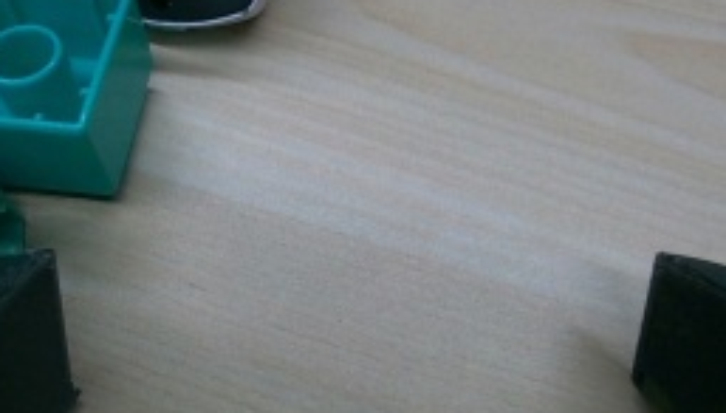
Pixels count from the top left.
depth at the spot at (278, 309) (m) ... 0.102
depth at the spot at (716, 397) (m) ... 0.075
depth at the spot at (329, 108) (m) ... 0.124
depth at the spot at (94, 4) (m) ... 0.105
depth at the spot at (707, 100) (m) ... 0.133
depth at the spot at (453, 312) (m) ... 0.105
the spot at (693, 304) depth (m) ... 0.078
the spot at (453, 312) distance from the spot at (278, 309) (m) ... 0.029
